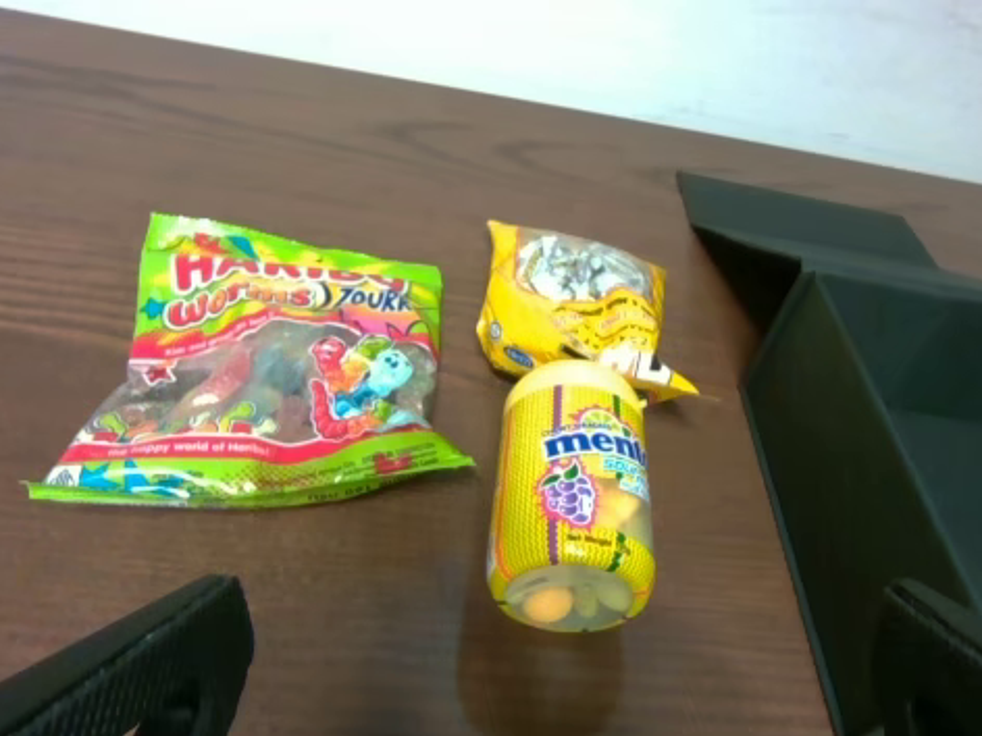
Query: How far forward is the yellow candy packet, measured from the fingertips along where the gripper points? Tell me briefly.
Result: The gripper's remaining advance to be level with the yellow candy packet is 0.246 m.
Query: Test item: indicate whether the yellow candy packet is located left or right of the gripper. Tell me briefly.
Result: To grasp the yellow candy packet, the jaws have to slide right.
